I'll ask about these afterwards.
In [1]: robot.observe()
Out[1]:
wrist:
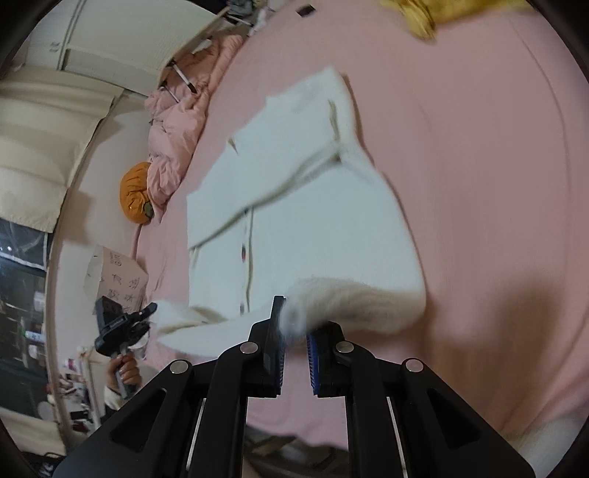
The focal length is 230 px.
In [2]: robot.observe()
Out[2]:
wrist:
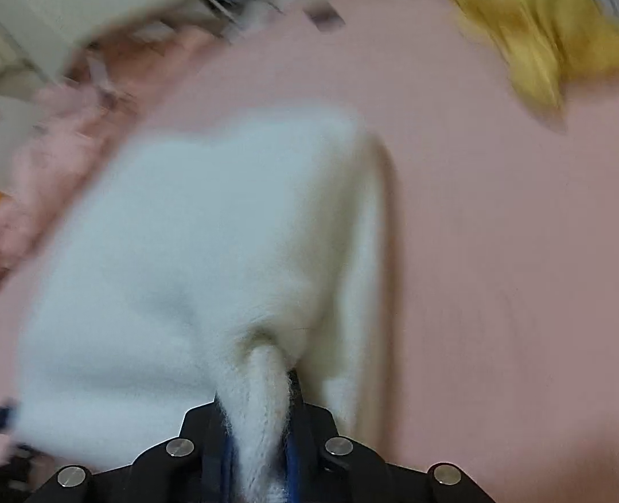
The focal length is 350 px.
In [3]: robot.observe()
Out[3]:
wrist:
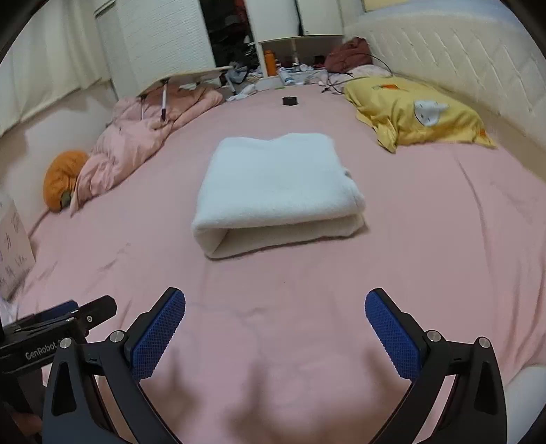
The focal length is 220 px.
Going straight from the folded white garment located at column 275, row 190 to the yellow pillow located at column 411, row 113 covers 41.1 cm.
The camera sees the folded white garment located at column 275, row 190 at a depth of 27.3 cm.
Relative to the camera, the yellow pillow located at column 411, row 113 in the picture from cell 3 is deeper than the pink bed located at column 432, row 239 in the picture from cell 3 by 15.4 cm.
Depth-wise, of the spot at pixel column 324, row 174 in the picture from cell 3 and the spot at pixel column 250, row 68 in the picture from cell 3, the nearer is the spot at pixel column 324, row 174 in the picture from cell 3.
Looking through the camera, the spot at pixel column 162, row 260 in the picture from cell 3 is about 31.1 cm away.
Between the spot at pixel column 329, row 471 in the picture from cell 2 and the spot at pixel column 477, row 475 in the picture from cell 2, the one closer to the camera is the spot at pixel column 329, row 471 in the picture from cell 2.
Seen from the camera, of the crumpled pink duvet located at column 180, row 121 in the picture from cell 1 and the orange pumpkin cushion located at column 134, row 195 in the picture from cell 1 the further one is the orange pumpkin cushion.
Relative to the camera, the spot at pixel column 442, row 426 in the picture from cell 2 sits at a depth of 12.6 cm.
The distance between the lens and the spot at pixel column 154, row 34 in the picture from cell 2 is 101.2 cm.
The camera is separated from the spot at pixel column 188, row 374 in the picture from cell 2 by 12.5 cm.
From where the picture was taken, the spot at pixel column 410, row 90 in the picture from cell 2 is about 30.9 cm away.
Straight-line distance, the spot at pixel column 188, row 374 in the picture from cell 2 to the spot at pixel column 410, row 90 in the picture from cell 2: 31.2 cm.
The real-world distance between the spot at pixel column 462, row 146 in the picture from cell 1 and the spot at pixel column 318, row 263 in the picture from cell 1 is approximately 20.5 cm.
